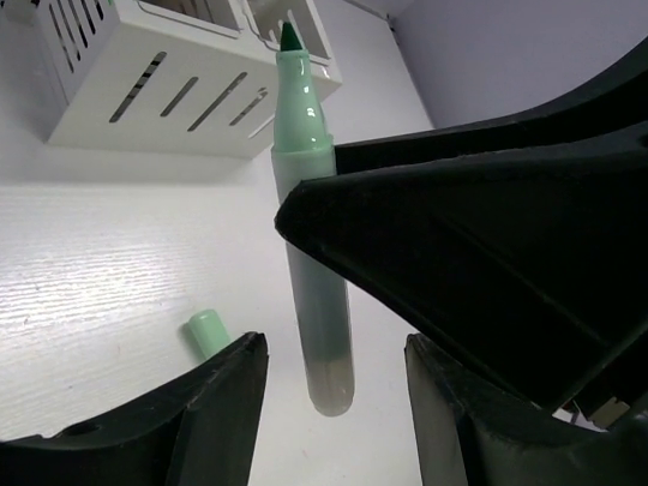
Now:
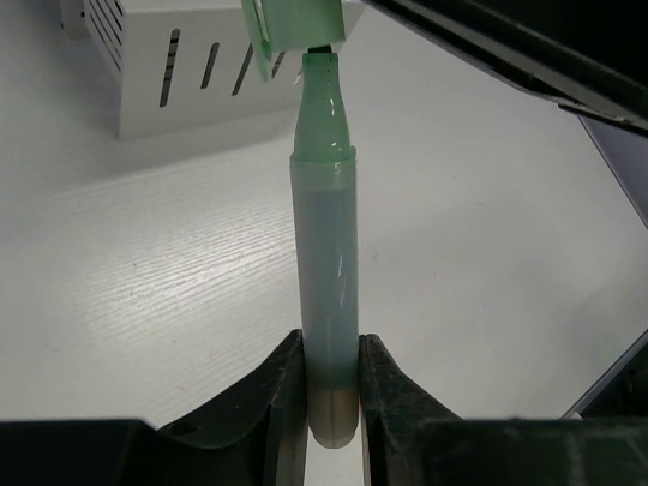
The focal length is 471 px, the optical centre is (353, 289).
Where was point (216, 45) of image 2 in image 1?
[195, 79]
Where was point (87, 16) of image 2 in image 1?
[42, 5]
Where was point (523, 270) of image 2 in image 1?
hidden
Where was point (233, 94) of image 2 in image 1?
[189, 130]
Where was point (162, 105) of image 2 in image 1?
[112, 120]
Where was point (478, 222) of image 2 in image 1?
hidden
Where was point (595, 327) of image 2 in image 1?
hidden
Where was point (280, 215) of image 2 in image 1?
[211, 263]
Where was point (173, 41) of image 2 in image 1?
[154, 63]
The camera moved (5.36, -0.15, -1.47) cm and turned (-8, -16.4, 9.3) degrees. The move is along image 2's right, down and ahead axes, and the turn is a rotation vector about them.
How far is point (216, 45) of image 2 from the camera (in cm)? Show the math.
In image 1: (195, 79)
Lens distortion: small
Corrected for the turn = (195, 79) rotated by (8, 16.4, -9.3) degrees = (292, 30)
Parallax in x = 292 - 216 = 76 px
Pixels from centre = 292 - 353 = -61 px
Depth = (focal length · move right - pixels from centre · move ahead) / parallax = (471 · 5.36 - (-61) · (-1.47)) / 76 = (2524.56 - 89.67) / 76 = 2434.89 / 76 = 32.0 cm
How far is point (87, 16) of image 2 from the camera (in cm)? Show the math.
In image 1: (42, 5)
Lens distortion: small
Corrected for the turn = (42, 5) rotated by (8, 16.4, -9.3) degrees = (150, 1)
Parallax in x = 150 - 87 = 63 px
Pixels from centre = 150 - 353 = -203 px
Depth = (focal length · move right - pixels from centre · move ahead) / parallax = (471 · 5.36 - (-203) · (-1.47)) / 63 = (2524.56 - 298.41) / 63 = 2226.15 / 63 = 35.3 cm
